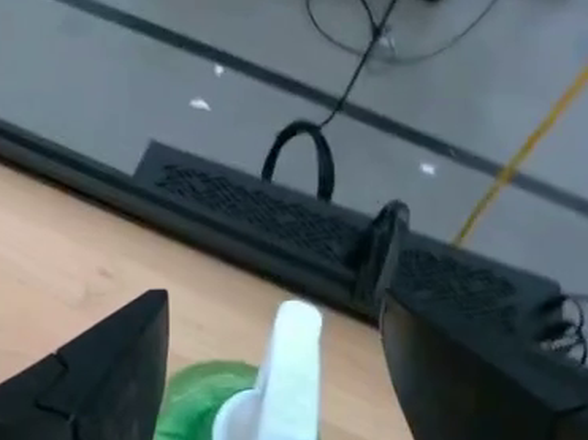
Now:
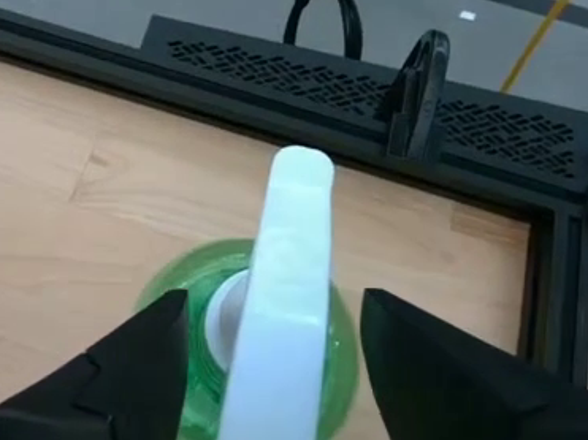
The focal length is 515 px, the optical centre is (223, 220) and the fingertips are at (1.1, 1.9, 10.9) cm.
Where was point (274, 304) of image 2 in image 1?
[281, 426]
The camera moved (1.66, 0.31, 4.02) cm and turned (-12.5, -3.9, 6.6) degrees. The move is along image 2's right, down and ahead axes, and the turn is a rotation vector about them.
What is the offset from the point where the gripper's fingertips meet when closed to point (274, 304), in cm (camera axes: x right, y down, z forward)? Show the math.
In image 1: (281, 426)
Lens distortion: small
Corrected for the turn = (281, 426) rotated by (12.5, 3.9, -6.6) degrees = (328, 297)
Disparity in x = 328 − 274 = 54 px
Pixels from centre = 328 − 223 = 105 px
Depth = (focal length × move right − pixels from centre × move ahead) / disparity = (515 × 1.66 − 105 × 4.02) / 54 = (854.9 − 422.1) / 54 = 432.8 / 54 = 8.0 cm
Right of the camera = (x − centre x) × depth / focal length = (274 − 223) × 8.0 / 515 = 0.8 cm
Down from the camera = (y − centre y) × depth / focal length = (304 − 220) × 8.0 / 515 = 1.3 cm
Offset = (right, down, depth) − fingertips = (0.8, 1.3, 8.0) − (1.1, 1.9, 10.9) = (-0.3, -0.6, -2.9) cm
Is that point where the fingertips would close? maybe
